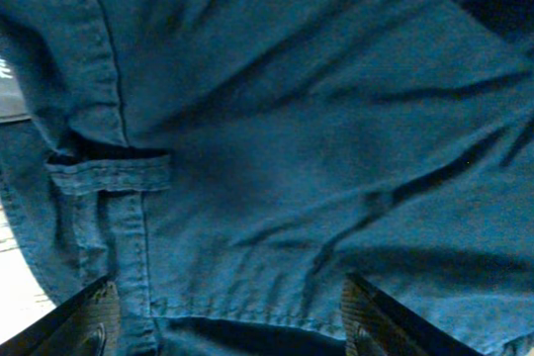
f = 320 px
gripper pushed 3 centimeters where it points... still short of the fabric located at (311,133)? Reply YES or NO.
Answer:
YES
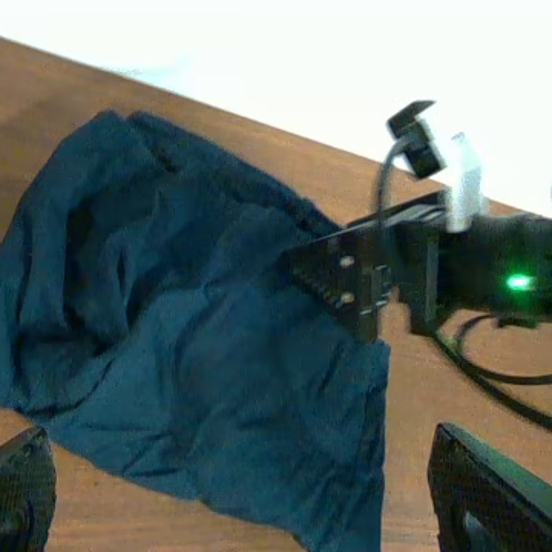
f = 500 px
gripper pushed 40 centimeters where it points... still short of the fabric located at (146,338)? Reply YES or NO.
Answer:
NO
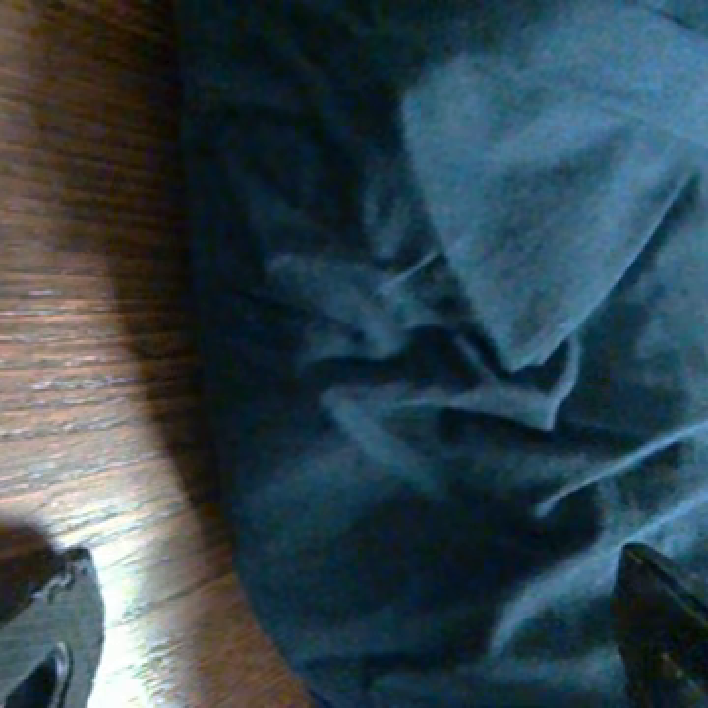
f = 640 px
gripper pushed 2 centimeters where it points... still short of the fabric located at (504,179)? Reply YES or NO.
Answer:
YES
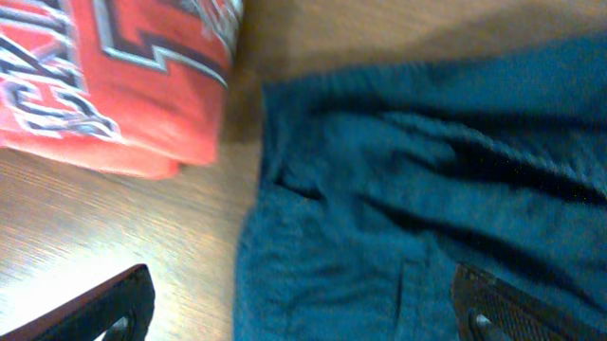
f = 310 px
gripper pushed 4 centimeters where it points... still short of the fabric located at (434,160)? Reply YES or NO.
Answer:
YES
